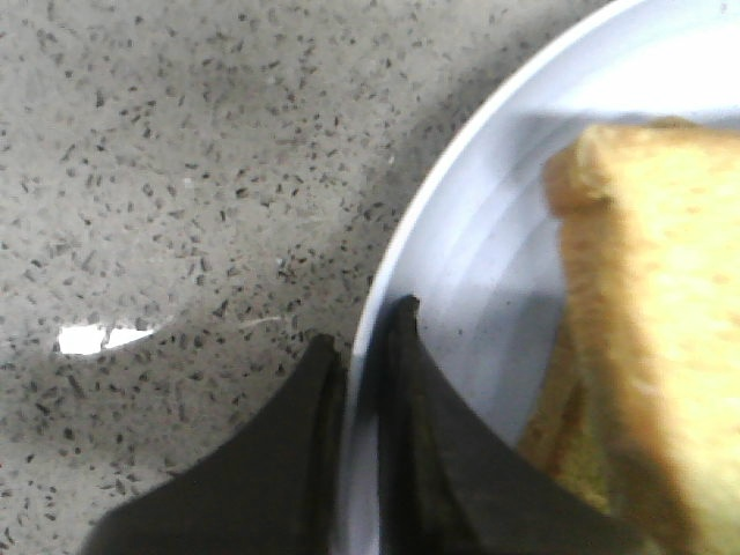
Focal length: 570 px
The 3D distance between the spot at pixel (x=367, y=349) and the spot at pixel (x=520, y=465) comes to 4.7 cm.
The spot at pixel (x=534, y=121) has a depth from the camera of 12.9 cm.
The spot at pixel (x=605, y=153) lies at roughly 12.2 cm from the camera.
Of the spot at pixel (x=367, y=349) and the spot at pixel (x=664, y=101), the camera is farther from the spot at pixel (x=664, y=101).
